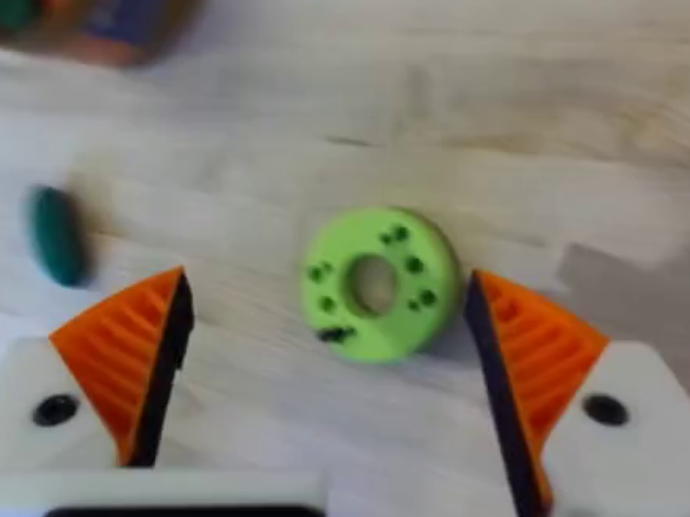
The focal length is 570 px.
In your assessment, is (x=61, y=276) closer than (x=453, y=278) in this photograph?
No

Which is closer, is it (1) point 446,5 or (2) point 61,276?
(1) point 446,5

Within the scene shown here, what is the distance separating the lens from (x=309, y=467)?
36.3 centimetres

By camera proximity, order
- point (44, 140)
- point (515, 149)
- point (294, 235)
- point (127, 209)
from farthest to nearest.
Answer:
point (44, 140) > point (127, 209) > point (294, 235) > point (515, 149)

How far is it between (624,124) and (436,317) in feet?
0.430

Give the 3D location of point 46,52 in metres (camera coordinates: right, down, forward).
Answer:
(-0.194, -0.135, 0.362)

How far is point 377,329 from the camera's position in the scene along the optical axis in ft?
1.048

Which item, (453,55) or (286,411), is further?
(286,411)

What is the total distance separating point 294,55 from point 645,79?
0.657 feet

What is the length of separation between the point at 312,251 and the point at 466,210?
0.297 ft

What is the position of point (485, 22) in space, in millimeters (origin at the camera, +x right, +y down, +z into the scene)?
(75, -127, 309)

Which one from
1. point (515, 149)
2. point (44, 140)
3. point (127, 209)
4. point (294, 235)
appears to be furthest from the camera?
point (44, 140)

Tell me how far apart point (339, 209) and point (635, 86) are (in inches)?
6.59

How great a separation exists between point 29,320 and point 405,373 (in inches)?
13.49

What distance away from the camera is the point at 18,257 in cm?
49.0

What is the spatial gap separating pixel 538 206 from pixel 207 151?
8.78 inches

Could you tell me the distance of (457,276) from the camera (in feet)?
1.032

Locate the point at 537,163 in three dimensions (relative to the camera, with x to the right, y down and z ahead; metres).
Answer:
(0.099, -0.049, 0.299)

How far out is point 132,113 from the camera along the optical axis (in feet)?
1.404

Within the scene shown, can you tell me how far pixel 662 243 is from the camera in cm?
27.6

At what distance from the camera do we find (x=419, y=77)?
32.6 centimetres

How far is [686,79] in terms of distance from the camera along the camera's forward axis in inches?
10.58

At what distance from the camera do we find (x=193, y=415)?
0.403 meters
